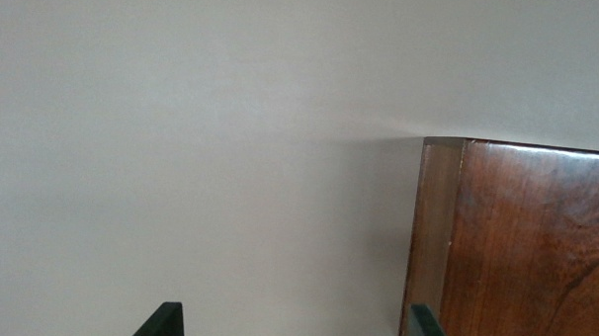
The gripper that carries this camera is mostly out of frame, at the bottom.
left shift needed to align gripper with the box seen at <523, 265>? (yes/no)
no
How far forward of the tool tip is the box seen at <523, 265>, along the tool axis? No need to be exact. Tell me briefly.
Looks like 0.24 m.
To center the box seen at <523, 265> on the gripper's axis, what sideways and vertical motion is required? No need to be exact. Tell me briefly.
Shift 0.23 m right and 0.05 m down.
